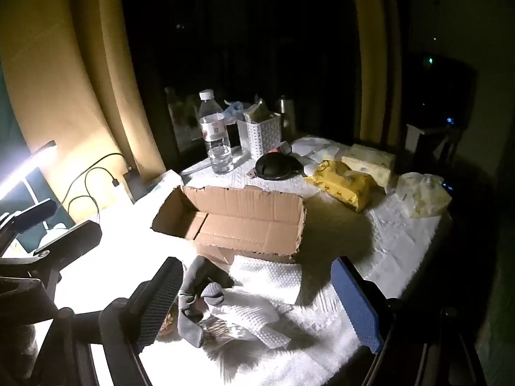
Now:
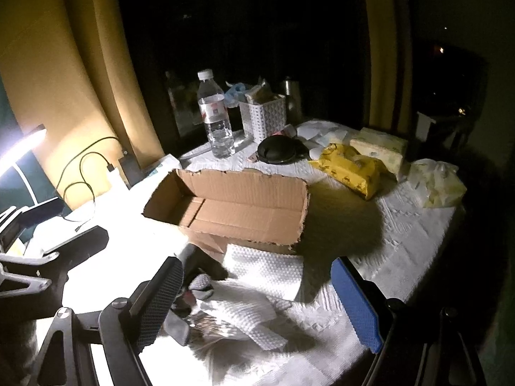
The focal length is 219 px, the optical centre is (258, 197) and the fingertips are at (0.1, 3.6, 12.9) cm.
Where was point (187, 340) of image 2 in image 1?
[201, 343]
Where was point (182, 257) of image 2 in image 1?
[193, 268]
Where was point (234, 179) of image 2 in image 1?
[236, 195]
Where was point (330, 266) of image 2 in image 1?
[330, 267]
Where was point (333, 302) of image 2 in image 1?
[329, 305]
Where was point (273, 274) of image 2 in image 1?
[275, 281]
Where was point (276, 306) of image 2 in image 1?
[278, 309]
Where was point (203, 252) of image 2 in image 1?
[211, 263]
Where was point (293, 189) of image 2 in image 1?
[291, 205]
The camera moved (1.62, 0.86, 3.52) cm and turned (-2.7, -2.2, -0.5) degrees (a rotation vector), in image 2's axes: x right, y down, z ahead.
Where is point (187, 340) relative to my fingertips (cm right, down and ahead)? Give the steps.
Match in image 1: (201, 343)
Lens distortion: too large to triangulate
Depth by eye ≈ 19.8 cm
Right of the camera ≈ -7.8 cm
Down from the camera ≈ 16.0 cm
From the fingertips = (right, down, depth) - fingertips = (-7.8, 16.0, 19.8) - (0.1, 3.6, 12.9) = (-7.9, 12.4, 6.9) cm
Between the fingers? no
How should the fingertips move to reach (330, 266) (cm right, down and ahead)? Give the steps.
Match in image 1: (330, 267)
Lens distortion: small
With the camera's turn undone = (330, 267) rotated by (2.7, 2.2, 0.5) degrees = (338, 257)
Disparity in y = 257 - 266 = -9 px, too small to triangulate
Depth by eye ≈ 30.0 cm
Right of the camera ≈ 10.7 cm
Down from the camera ≈ 10.1 cm
From the fingertips = (right, down, depth) - fingertips = (10.7, 10.1, 30.0) - (0.1, 3.6, 12.9) = (10.6, 6.5, 17.1) cm
Between the fingers? no
